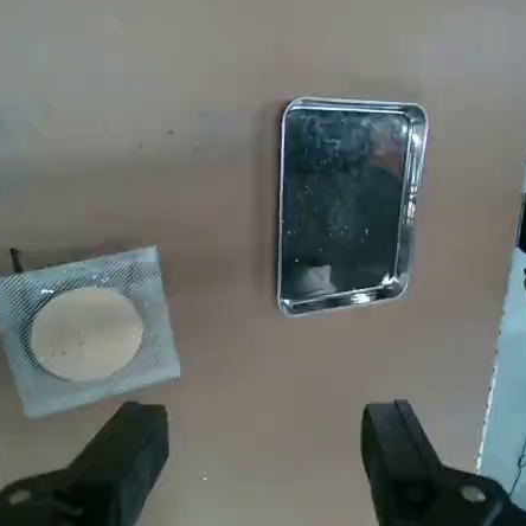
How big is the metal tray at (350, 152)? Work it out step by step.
Physical span ≈ 26.4 cm
Edges: (346, 306), (355, 100)
Span in pixels = sqrt((355 - 346)^2 + (306 - 100)^2) = 206 px
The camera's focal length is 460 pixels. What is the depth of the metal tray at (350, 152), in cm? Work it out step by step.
Depth = focal length * physical span / span in pixels = 460 * 26.4 / 206 = 59.0 cm
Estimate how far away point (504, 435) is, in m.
2.306
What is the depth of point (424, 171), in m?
0.628
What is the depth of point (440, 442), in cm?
83.3
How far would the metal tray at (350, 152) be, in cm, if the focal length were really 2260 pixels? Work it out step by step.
Depth = focal length * physical span / span in pixels = 2260 * 26.4 / 206 = 289.6 cm
